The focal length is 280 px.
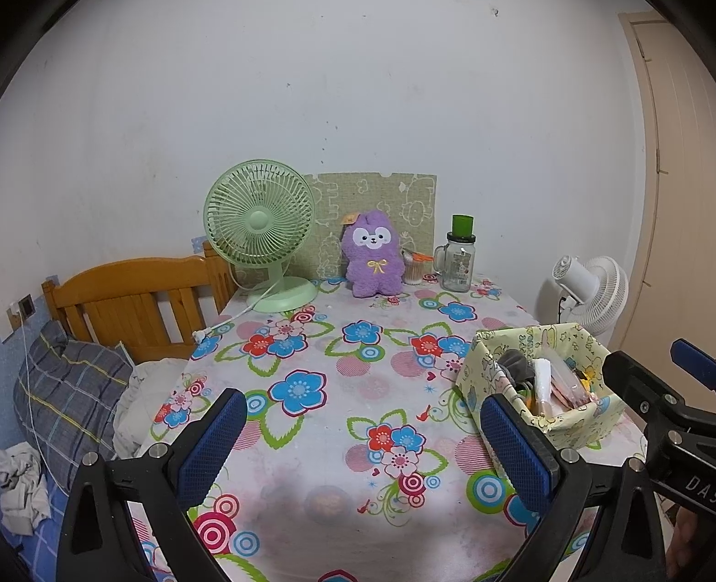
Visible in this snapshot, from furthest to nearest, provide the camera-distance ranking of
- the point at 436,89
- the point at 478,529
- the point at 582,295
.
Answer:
the point at 582,295, the point at 436,89, the point at 478,529

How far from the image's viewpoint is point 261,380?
15.70 inches

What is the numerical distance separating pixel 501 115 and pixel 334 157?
1.687ft

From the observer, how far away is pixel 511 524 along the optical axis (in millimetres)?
173

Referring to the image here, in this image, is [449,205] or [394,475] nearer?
[394,475]

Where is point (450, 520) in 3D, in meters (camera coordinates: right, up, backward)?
(0.089, -0.219, -0.193)

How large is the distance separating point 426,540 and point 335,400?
0.727 ft

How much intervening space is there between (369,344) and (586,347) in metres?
0.361

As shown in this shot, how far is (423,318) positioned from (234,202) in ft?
1.417

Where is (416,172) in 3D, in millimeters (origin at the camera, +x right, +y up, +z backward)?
(155, 319, -697)

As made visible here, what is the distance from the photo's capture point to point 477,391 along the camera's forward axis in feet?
0.975

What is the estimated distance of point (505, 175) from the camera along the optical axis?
0.713 m

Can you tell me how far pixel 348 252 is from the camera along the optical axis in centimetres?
67.3

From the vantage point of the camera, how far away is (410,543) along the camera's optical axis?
17.6cm

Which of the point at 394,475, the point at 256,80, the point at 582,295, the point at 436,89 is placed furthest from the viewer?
the point at 582,295

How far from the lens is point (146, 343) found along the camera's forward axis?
0.761 metres

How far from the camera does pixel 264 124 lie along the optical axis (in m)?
0.606

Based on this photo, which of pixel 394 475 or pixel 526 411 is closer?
pixel 526 411

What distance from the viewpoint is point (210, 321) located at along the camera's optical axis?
786 mm

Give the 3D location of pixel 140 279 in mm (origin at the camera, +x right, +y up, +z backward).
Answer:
(-664, 50, -675)

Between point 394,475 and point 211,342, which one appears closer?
point 394,475

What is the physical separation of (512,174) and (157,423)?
3.330 feet

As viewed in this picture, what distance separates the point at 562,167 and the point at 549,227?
0.741 ft
